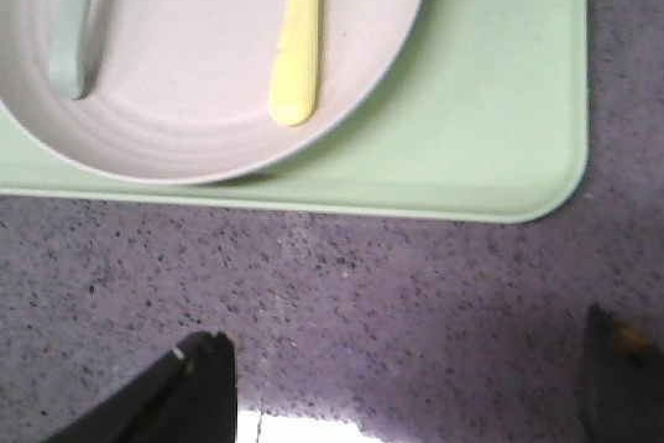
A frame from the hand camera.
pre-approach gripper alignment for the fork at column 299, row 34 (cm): left 4.9, up 4.4
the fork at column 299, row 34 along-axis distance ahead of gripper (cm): 20.9
